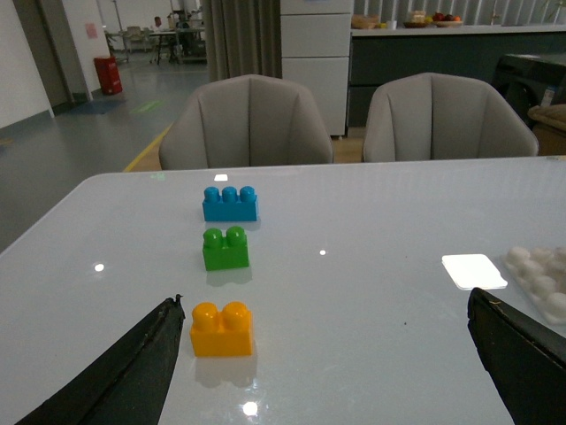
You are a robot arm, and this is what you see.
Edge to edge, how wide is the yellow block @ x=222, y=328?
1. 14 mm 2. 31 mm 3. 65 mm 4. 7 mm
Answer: 3
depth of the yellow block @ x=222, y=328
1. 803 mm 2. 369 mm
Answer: 2
